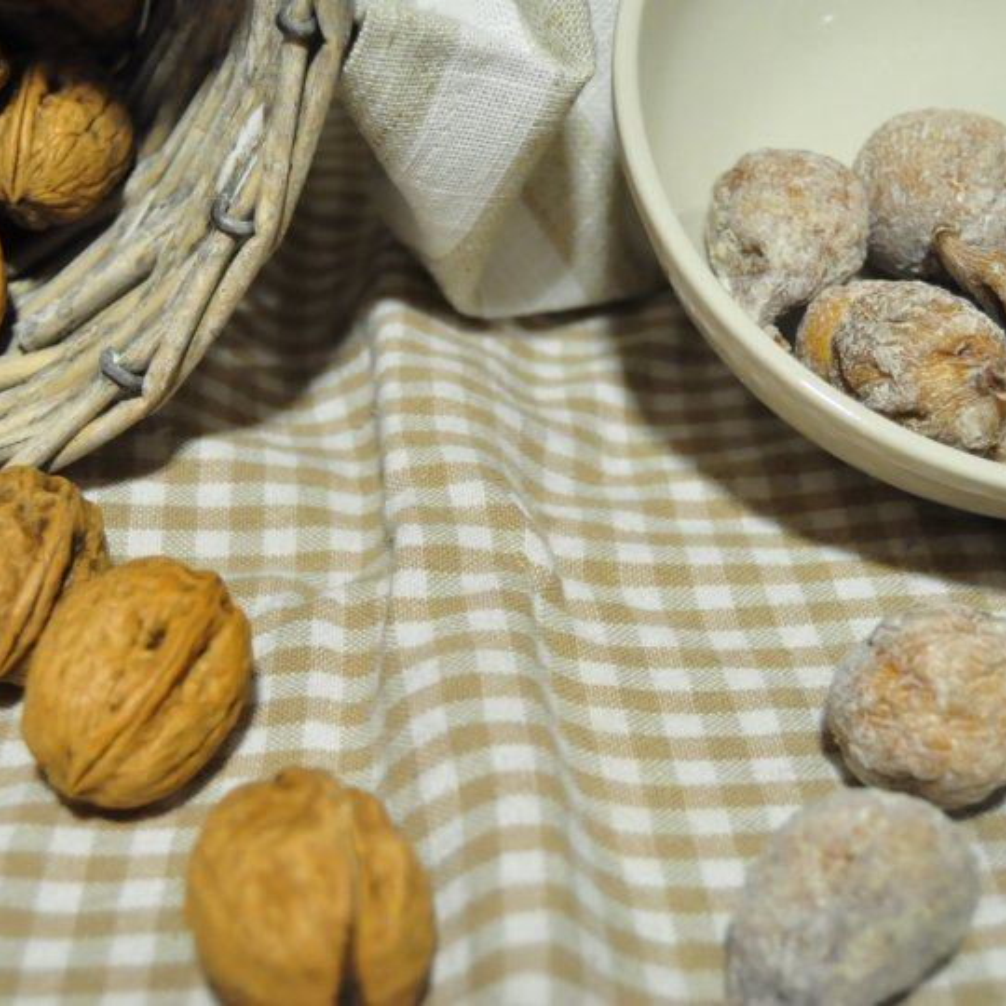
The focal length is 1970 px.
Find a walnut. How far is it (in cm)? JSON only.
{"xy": [136, 682], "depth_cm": 30.9}
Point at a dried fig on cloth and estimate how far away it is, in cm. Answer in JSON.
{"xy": [962, 697], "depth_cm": 31.1}
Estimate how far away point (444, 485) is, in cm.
36.4
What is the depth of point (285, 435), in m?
0.390
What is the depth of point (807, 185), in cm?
36.0
